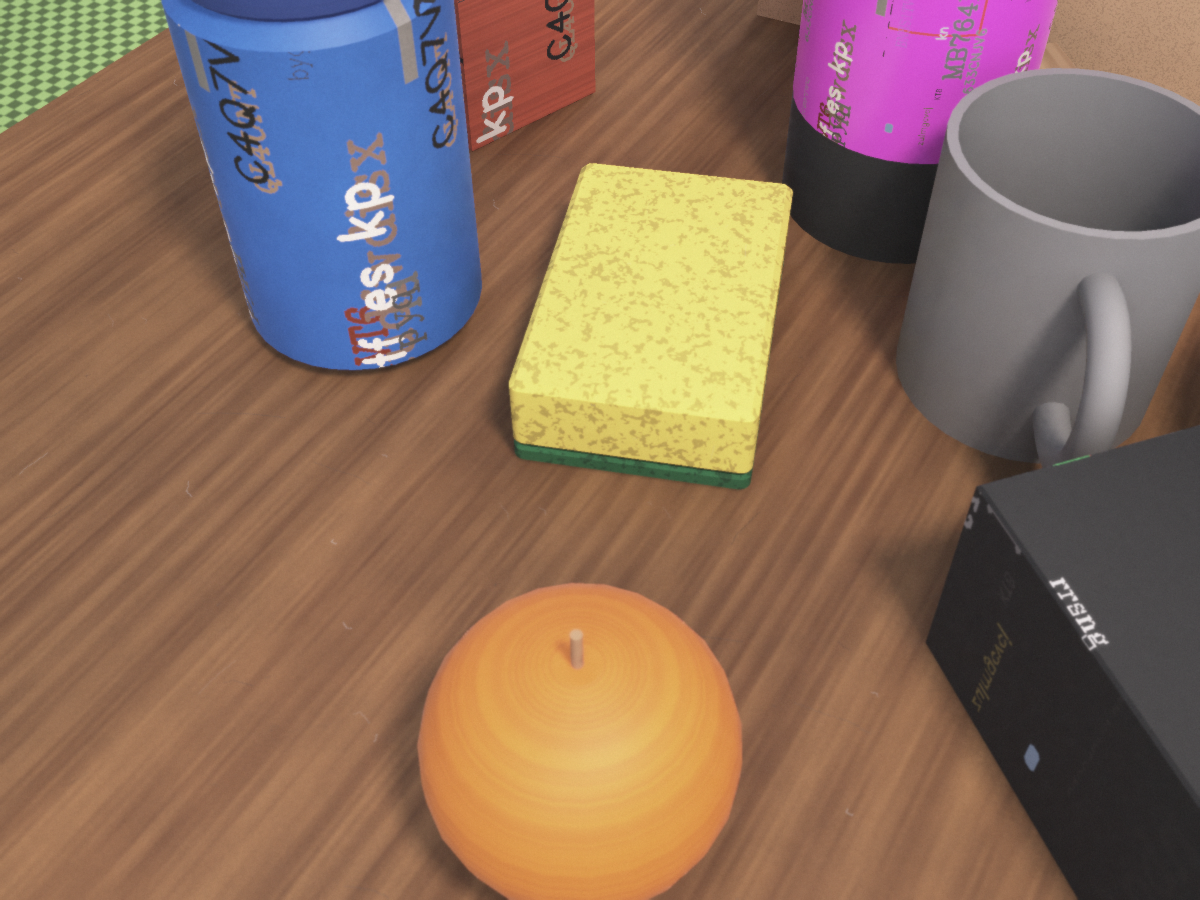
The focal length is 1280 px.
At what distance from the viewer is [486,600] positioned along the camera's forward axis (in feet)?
1.105

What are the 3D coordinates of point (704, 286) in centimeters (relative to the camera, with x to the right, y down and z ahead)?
(3.1, -4.8, 37.3)

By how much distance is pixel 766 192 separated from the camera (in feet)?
1.323

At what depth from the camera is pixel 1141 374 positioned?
0.347m

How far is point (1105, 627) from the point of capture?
0.834 ft

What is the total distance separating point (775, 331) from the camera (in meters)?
0.405

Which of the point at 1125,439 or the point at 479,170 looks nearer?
the point at 1125,439

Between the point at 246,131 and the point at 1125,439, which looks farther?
the point at 1125,439

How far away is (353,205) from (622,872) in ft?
0.622

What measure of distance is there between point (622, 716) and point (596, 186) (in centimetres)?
21.1

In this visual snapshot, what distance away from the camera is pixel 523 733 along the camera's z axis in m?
0.243

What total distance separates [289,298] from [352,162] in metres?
0.054

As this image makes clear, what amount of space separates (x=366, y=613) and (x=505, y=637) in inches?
3.45

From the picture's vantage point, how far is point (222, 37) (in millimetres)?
309

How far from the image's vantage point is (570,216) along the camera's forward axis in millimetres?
396

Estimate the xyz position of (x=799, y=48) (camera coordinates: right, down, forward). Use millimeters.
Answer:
(64, -128, 409)

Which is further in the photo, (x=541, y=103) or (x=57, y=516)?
(x=541, y=103)

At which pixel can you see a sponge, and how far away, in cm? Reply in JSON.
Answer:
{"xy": [654, 327], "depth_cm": 36.2}
